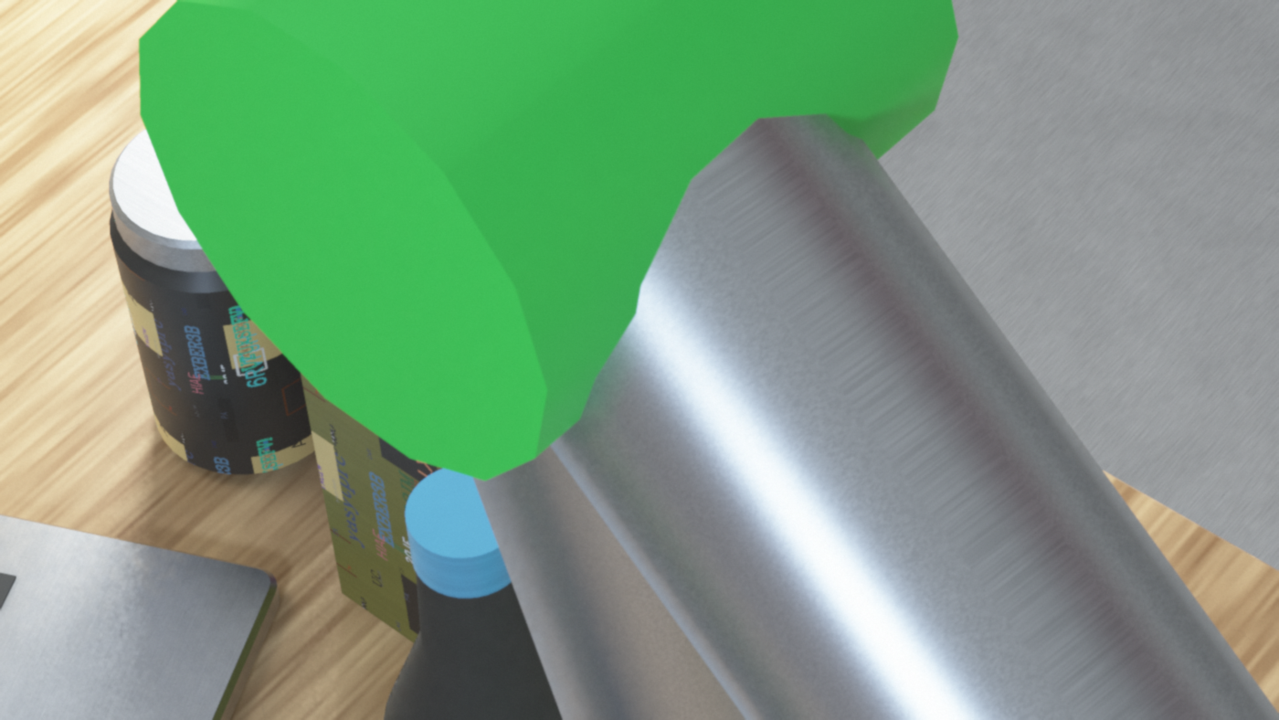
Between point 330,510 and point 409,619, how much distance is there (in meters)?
0.046

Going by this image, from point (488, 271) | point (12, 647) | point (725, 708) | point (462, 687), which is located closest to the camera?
point (488, 271)

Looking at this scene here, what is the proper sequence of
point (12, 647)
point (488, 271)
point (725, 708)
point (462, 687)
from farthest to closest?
point (12, 647) > point (462, 687) > point (725, 708) > point (488, 271)

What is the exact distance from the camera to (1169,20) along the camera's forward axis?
7.781 ft

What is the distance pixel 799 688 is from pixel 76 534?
0.602 meters

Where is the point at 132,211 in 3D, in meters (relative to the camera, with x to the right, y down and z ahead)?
(-0.163, -0.048, 1.055)

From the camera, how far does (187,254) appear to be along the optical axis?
1048 millimetres

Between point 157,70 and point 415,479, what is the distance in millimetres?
454

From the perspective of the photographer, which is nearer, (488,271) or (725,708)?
(488,271)

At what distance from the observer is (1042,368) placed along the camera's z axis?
216.5 centimetres

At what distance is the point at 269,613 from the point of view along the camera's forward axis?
3.574 ft

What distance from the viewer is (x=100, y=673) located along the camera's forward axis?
42.15 inches

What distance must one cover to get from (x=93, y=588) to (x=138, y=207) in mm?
132

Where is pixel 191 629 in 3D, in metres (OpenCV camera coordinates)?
(-0.148, 0.089, 1.081)

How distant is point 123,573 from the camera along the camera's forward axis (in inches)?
43.18

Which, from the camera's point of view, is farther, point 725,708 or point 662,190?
point 725,708

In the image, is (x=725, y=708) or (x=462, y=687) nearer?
(x=725, y=708)

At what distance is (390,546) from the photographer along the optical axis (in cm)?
105.0

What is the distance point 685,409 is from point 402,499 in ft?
1.603

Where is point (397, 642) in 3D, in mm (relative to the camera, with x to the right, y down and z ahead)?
(-80, 94, 1088)

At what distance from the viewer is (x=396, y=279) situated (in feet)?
1.787

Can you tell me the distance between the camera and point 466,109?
516mm

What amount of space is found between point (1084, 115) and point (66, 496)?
1304mm
